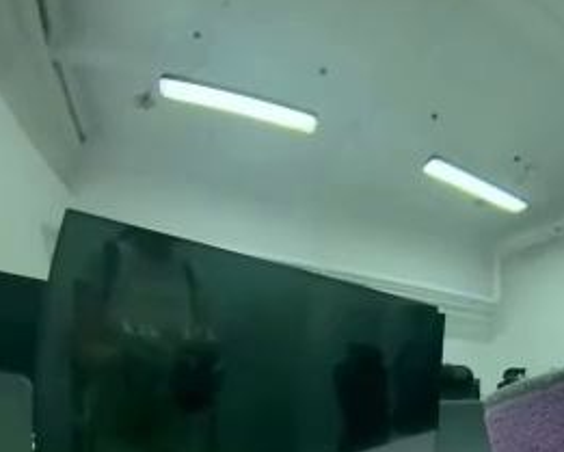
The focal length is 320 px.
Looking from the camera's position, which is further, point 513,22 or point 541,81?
point 541,81

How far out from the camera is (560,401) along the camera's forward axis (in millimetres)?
74

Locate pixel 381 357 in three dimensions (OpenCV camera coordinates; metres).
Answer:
(0.151, 0.214, 0.493)

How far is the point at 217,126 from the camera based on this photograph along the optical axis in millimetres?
3786

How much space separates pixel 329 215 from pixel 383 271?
0.909 metres

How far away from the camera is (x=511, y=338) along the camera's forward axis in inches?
125.52

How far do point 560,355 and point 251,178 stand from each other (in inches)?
158.17

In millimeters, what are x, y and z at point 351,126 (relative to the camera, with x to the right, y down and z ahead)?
(639, -1022, 3409)

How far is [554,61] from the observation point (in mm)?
1997

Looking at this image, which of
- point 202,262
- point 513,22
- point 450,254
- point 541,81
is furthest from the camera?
point 450,254

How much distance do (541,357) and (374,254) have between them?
2367mm

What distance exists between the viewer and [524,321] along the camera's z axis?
3.062 metres

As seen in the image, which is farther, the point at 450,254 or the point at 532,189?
the point at 450,254

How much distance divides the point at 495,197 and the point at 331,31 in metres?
2.086

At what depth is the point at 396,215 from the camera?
4.008 meters

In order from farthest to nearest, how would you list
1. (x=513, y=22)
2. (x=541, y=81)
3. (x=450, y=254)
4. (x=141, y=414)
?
(x=450, y=254), (x=541, y=81), (x=513, y=22), (x=141, y=414)

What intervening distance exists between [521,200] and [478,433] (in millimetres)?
2933

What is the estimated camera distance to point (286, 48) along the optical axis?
9.419 feet

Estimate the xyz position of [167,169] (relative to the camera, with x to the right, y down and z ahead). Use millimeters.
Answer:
(-1256, -624, 3965)

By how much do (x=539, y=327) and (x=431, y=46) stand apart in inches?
125.01

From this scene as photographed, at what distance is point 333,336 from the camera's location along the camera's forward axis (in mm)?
474

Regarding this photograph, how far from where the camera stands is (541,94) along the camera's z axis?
2.270 m
